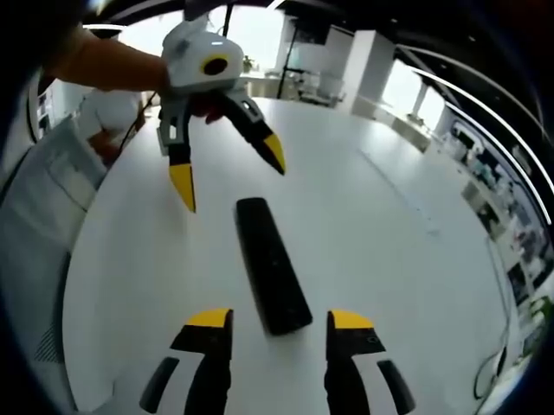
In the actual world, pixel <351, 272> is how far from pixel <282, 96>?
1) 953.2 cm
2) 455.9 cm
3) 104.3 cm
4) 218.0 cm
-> 4) 218.0 cm
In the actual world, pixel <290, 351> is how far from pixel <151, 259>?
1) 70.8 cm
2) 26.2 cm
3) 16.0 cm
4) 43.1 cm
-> 3) 16.0 cm
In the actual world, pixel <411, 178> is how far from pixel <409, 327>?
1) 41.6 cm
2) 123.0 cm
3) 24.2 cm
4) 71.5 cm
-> 1) 41.6 cm
